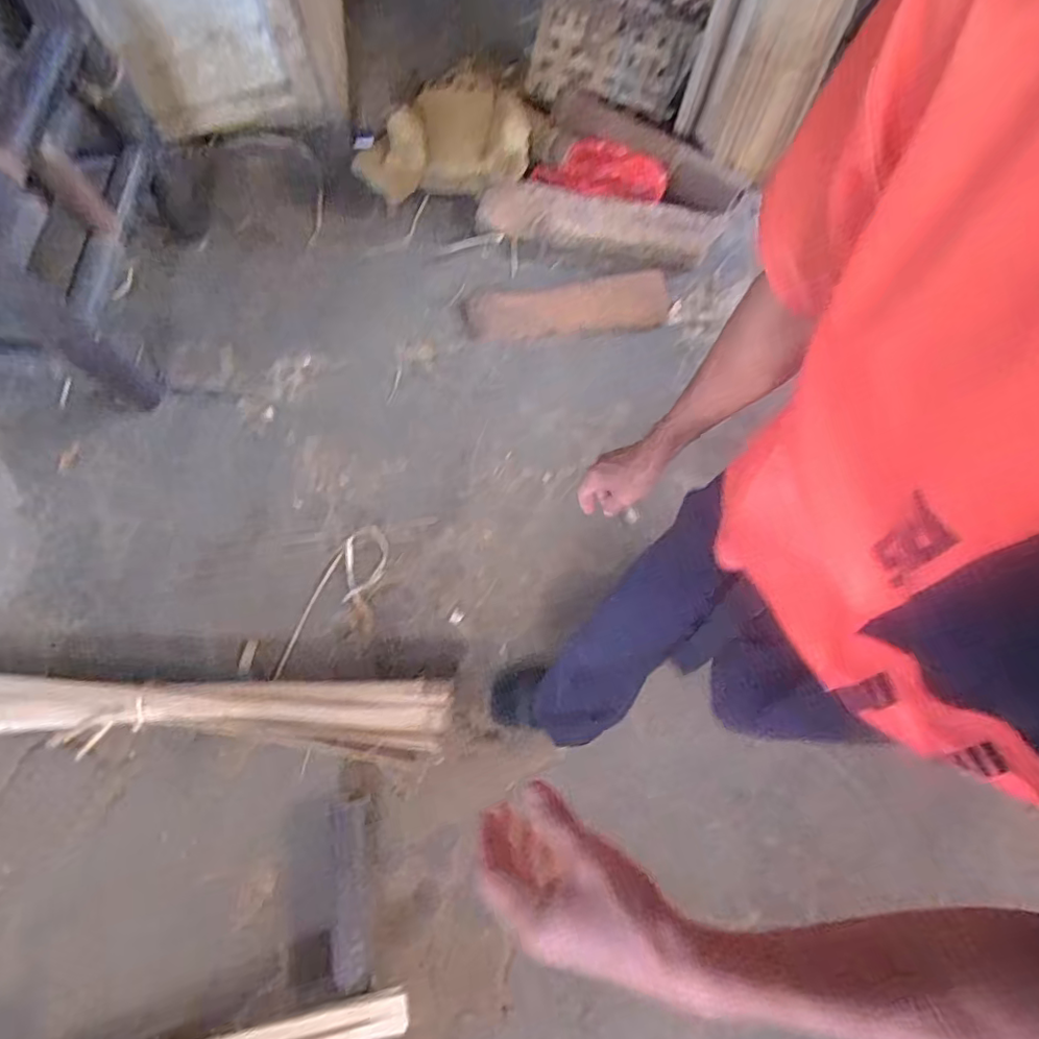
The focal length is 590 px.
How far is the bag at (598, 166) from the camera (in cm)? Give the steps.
Opposite edges: (535, 165), (667, 186)
Actual size ≈ 31.5 cm
Size in the image = sqrt((667 - 535)^2 + (186 - 165)^2) = 134 px
Distance from the camera = focal length * actual size / size in the image = 590 * 31.5 / 134 = 138.7 cm
